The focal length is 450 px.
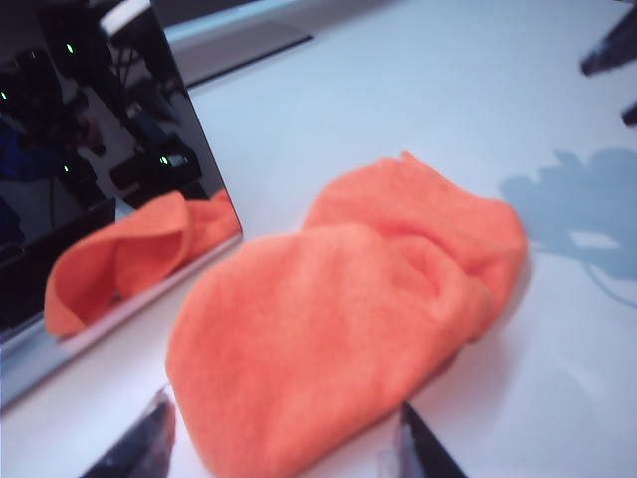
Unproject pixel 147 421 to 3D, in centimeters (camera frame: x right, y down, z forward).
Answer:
(-3.4, 3.5, 8.7)

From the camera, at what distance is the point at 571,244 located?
33.8cm

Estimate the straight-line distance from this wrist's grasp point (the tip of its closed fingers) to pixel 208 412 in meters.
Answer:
0.126

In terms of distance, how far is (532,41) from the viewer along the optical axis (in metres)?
0.650

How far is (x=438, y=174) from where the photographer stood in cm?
39.6

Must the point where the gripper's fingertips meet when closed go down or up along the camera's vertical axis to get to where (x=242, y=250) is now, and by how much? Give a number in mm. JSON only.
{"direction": "up", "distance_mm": 32}

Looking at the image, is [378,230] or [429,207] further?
[429,207]

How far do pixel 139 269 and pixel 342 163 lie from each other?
0.669 feet

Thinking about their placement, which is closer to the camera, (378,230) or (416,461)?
(416,461)

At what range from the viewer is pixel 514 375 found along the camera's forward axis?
0.258 metres

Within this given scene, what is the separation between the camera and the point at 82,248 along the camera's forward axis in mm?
257

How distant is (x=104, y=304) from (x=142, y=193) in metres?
0.072

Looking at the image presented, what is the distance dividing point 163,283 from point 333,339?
131 millimetres

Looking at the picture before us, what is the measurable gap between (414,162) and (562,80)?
282mm

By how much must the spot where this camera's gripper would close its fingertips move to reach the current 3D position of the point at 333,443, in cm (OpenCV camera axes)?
(1.3, 5.8, 11.8)

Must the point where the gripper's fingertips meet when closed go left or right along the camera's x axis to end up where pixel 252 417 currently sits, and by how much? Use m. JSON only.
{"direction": "left", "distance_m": 0.025}

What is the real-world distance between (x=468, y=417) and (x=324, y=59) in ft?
1.607

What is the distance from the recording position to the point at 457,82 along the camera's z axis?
0.546 m

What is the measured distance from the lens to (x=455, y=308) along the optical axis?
0.227 m

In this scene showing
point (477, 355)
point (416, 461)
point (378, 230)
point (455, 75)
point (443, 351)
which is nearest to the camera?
point (416, 461)

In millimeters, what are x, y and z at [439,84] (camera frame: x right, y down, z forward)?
(134, -186, 540)

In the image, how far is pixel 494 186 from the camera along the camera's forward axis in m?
0.390

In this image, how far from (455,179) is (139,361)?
0.941 ft

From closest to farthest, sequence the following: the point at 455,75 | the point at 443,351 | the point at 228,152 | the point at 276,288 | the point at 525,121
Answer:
the point at 443,351, the point at 276,288, the point at 228,152, the point at 525,121, the point at 455,75

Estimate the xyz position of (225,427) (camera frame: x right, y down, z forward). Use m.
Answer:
(-0.046, 0.085, 0.205)

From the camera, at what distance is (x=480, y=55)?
60.9 cm

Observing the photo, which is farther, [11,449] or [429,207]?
[429,207]
